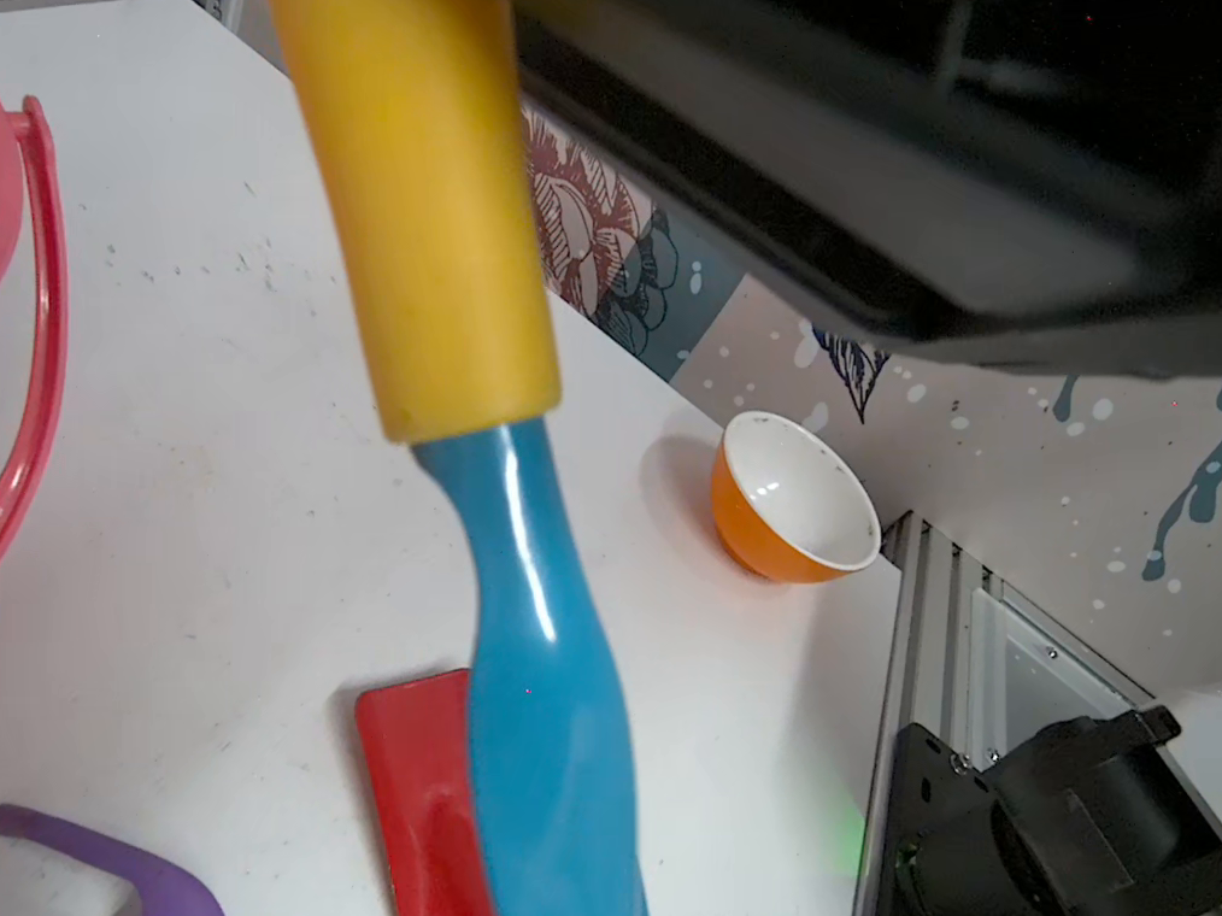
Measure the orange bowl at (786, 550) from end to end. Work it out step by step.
Physical size ≈ 11.1 cm
Edges: (720, 441), (851, 571)
Size in pixels = √((851 - 720)² + (571 - 441)²) = 185 px
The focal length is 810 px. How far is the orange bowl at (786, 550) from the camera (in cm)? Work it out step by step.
Distance from the camera = focal length × physical size / size in pixels = 810 × 11.1 / 185 = 48.6 cm
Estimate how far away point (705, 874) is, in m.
0.379
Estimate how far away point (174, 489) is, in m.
0.377
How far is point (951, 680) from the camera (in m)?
0.554
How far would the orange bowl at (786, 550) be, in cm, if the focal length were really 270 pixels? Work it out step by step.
Distance from the camera = focal length × physical size / size in pixels = 270 × 11.1 / 185 = 16.2 cm
